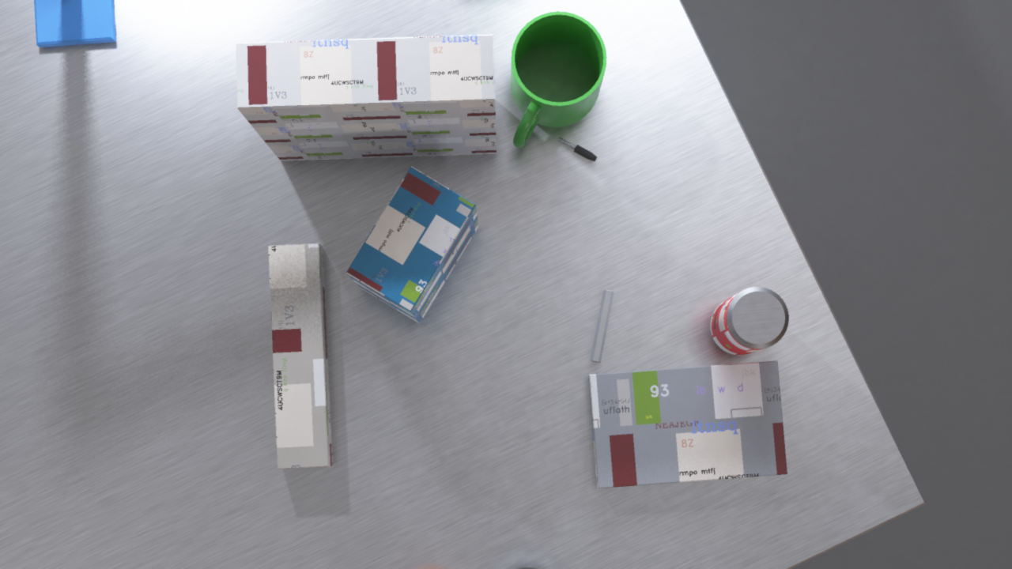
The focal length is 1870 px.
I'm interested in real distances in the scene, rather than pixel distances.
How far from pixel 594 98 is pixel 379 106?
0.913 feet

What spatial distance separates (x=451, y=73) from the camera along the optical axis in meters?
1.45

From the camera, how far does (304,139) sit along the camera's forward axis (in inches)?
63.30

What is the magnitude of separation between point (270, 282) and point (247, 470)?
175 millimetres

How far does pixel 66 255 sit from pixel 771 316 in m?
0.65

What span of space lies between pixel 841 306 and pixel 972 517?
319 mm

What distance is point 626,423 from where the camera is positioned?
1.69 metres

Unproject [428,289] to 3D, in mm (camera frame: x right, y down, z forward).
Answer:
(-66, 4, 1588)

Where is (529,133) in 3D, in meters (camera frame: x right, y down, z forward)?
(0.021, -0.137, 1.698)

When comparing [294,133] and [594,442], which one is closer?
[294,133]

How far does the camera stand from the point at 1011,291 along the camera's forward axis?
243.4cm

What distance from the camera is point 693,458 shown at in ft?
5.52

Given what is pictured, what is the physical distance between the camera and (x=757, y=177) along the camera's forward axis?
1.73 meters

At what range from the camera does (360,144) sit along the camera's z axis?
5.395 feet

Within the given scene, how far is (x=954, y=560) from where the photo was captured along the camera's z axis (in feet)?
7.89

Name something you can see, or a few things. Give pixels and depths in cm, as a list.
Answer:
- mug [556,71]: 173.1 cm
- box [687,424]: 168.6 cm

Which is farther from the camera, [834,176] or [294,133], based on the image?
[834,176]

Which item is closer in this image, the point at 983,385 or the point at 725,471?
the point at 725,471
